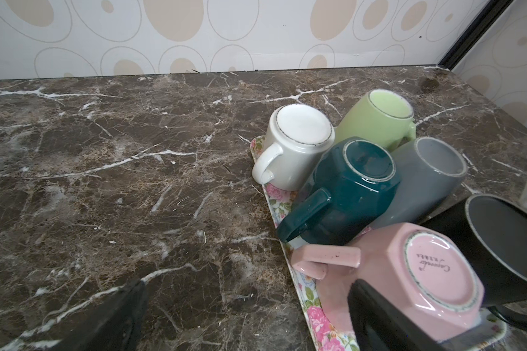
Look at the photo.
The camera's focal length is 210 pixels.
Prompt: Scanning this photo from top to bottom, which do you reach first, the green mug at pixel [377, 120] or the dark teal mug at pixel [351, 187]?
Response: the green mug

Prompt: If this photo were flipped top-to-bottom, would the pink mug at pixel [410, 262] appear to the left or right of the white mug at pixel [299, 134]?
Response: right

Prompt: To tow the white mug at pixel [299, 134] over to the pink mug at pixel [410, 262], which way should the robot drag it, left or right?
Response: right

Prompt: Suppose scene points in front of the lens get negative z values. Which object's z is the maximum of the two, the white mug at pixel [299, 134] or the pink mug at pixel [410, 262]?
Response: the pink mug

